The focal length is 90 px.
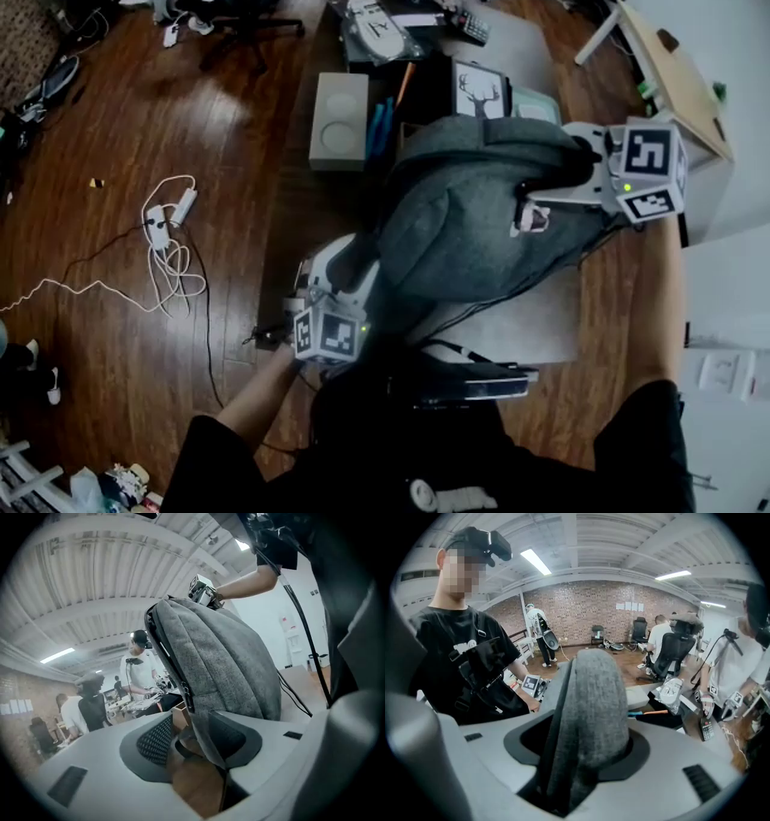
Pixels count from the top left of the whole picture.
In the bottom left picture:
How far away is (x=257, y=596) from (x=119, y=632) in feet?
14.053

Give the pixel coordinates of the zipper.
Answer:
(172, 664)

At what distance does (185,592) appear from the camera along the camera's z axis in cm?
235.0

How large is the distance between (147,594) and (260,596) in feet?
8.756

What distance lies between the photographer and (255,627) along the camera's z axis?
1720 mm

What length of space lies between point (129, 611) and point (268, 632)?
355.7 centimetres

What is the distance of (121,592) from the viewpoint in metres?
1.408

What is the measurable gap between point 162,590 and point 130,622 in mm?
1549

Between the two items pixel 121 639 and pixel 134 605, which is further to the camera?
pixel 121 639

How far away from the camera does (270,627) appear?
152.3cm

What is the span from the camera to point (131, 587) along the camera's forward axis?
141.5 centimetres

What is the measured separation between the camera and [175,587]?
1.991m

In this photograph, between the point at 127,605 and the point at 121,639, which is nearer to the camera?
the point at 127,605

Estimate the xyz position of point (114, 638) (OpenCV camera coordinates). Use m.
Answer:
(-2.755, -0.932, 2.658)

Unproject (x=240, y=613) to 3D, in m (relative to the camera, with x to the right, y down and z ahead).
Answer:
(1.198, -1.210, 1.827)

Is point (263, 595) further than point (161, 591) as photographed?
No

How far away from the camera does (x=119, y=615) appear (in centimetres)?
202.7

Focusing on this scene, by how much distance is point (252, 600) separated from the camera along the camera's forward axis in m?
1.571
